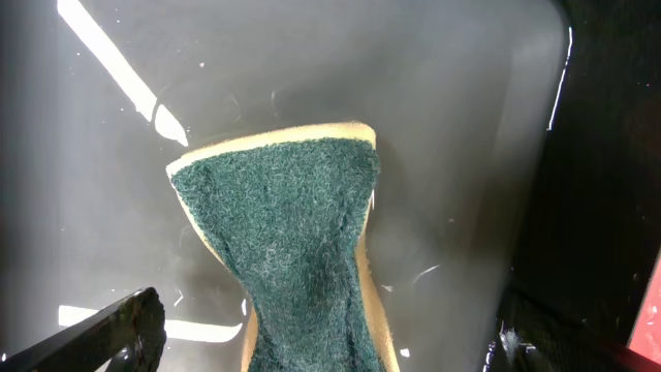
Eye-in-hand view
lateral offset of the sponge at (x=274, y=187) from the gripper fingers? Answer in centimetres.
1.3 to the left

